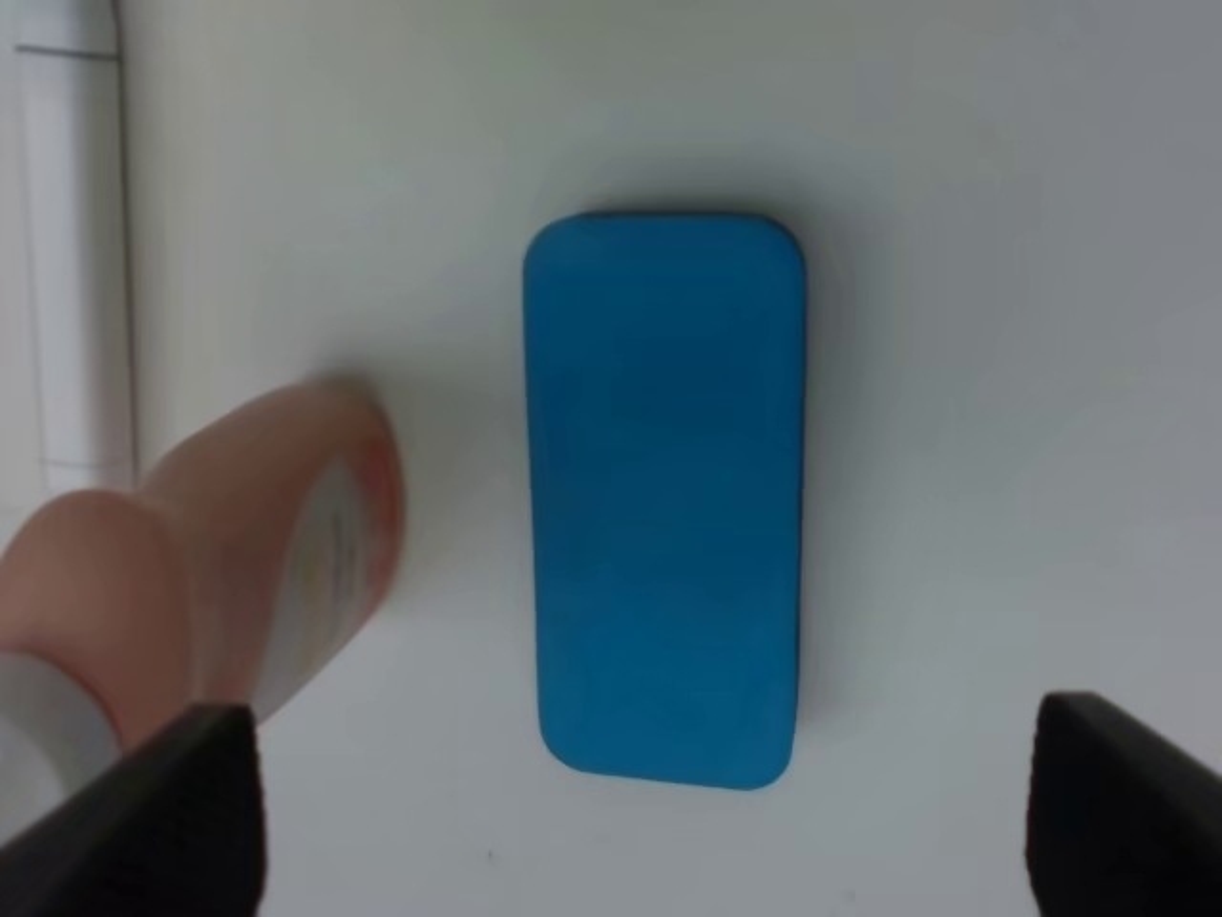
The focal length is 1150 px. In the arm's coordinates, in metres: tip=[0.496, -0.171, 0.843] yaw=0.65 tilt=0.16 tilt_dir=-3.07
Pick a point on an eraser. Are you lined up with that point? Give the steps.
Eraser: pixel (665, 491)
Spot straight below the gripper: (704, 478)
Gap right in the picture ≈ -0.007 m
Gap up in the picture ≈ -0.003 m
Picture right, in the arm's axes = (cos(yaw), sin(yaw)) = (cos(0.65), sin(0.65)) = (0.796, 0.605)
Picture up, in the arm's axes = (-sin(yaw), cos(yaw)) = (-0.605, 0.796)
Move = gap right × picture right + gap up × picture up = -0.007 × (0.796, 0.605) + (-0.003) × (-0.605, 0.796) = (-0.004, -0.007) m
Goal = tip + move = (0.496, -0.171) + (-0.004, -0.007) = (0.492, -0.178) m
Distance to move = √((-0.004)² + (-0.007)²) = 0.008 m
Lined up (within 0.02 m)? 0.008 < 0.02, so yes
